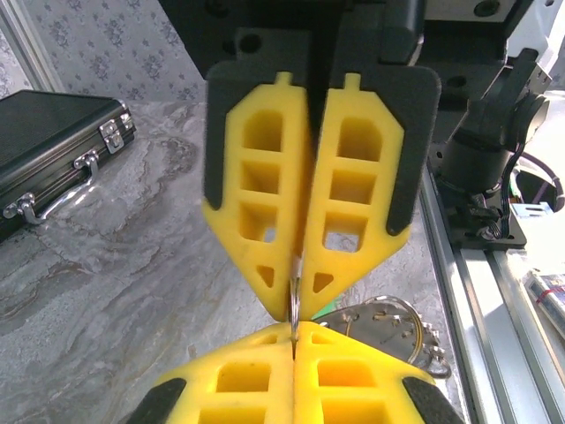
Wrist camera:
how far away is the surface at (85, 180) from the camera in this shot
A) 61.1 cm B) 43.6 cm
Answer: B)
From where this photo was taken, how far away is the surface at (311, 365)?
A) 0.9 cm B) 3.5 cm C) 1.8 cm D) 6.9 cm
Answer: D)
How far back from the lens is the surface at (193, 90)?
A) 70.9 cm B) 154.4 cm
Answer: A)
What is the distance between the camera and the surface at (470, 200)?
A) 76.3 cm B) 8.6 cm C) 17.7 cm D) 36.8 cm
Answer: D)
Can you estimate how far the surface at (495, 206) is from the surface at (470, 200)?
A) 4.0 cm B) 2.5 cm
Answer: B)
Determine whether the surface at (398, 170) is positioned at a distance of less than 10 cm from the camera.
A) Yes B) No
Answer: A)
